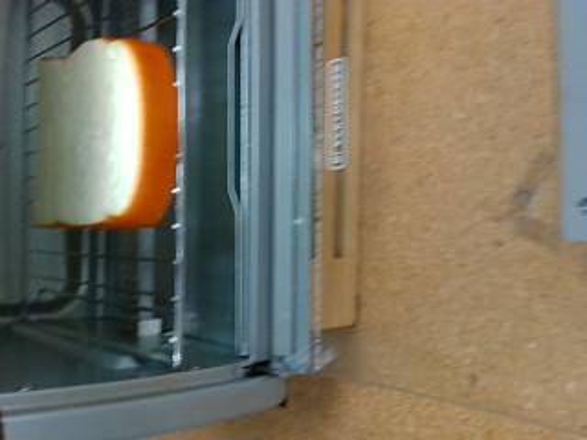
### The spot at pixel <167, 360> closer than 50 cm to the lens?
Yes

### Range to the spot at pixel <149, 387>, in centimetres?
It's roughly 27 cm from the lens.

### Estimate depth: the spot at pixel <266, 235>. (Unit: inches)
13 in or so.

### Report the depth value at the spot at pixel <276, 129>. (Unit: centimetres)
32 cm from the camera.

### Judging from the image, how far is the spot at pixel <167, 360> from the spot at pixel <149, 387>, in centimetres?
Roughly 3 cm in a straight line.

